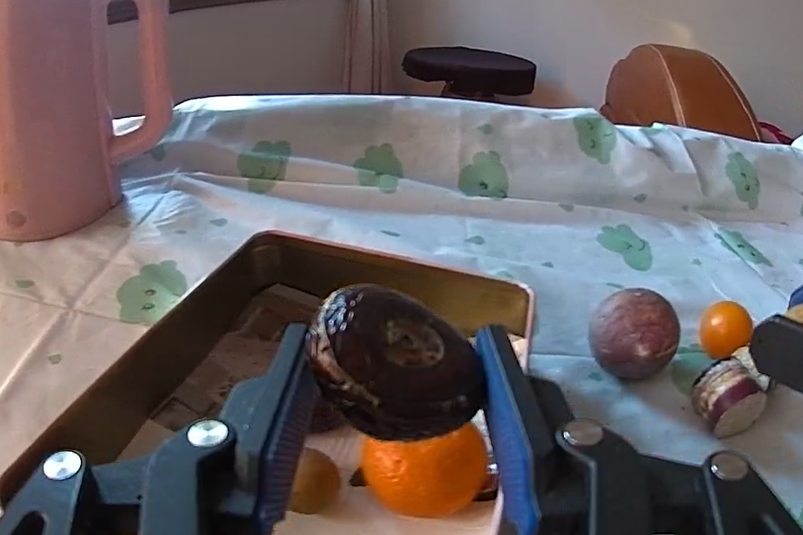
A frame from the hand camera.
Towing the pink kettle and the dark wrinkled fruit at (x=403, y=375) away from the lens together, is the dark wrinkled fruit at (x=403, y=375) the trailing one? Yes
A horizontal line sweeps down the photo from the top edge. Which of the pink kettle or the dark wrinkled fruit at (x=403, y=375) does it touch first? The pink kettle
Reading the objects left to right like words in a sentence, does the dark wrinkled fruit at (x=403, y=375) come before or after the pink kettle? After
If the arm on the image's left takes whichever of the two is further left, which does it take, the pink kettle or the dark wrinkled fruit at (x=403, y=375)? The pink kettle
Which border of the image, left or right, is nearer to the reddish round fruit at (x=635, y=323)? Right
